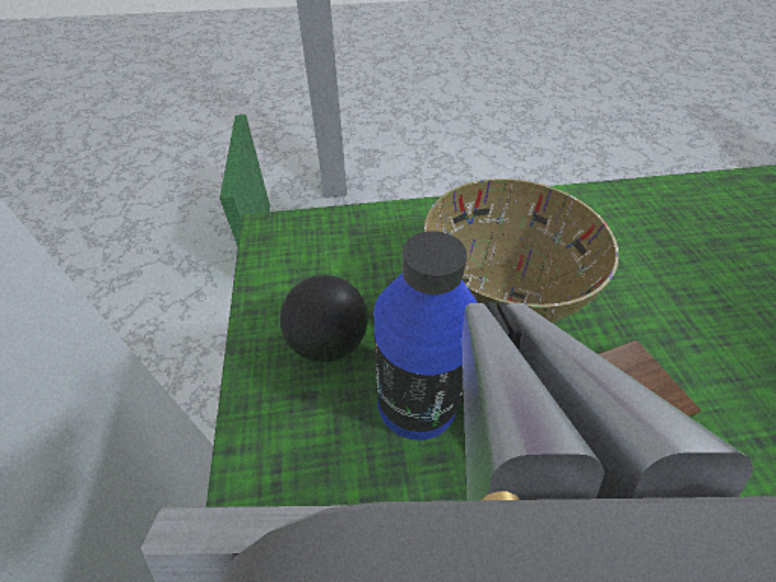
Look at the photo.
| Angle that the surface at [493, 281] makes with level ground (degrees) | 0 |
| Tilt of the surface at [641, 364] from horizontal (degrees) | 0 |
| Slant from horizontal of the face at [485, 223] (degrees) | 61 |
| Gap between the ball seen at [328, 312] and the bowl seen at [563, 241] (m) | 0.06 |
